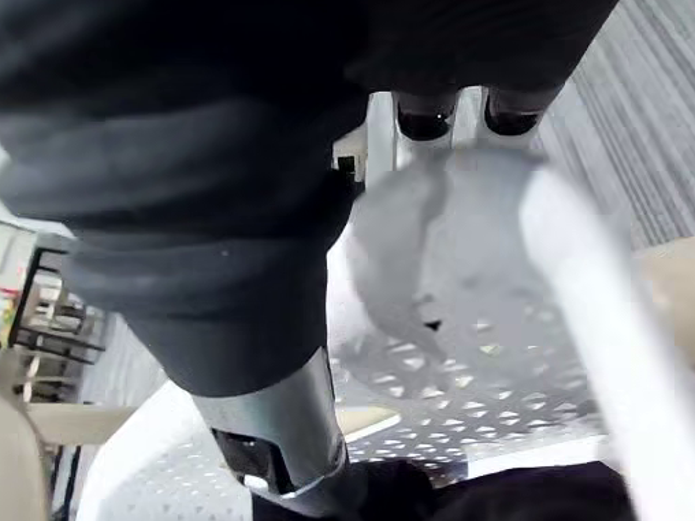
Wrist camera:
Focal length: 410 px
Give the 3D distance separating the spot at (599, 107) and the spot at (621, 410). Answer in millimeters. A rough figure will do.

About 668 mm.

The spot at (621, 410) or the spot at (599, 107): which one is farther away from the camera?

The spot at (599, 107).

Which one's nearer, the spot at (620, 170) or the spot at (602, 389)?

The spot at (602, 389).

Distance between the spot at (331, 430) and the spot at (602, 389) please
Answer in millimeters. A rough figure will do.

About 51 mm.

What's the camera's distance to the spot at (500, 372) in millimeters? A rough figure will do.

About 129 mm.

Is the spot at (331, 430) less than 150 mm out from the lens? Return a boolean.

True

If I drew a straight line from the spot at (535, 297) to the spot at (500, 372), how long would it be in millimeters? A rough figure will do.

About 41 mm.

what depth is the spot at (535, 297) at
Answer in millimeters. A rough figure will do.

About 98 mm.

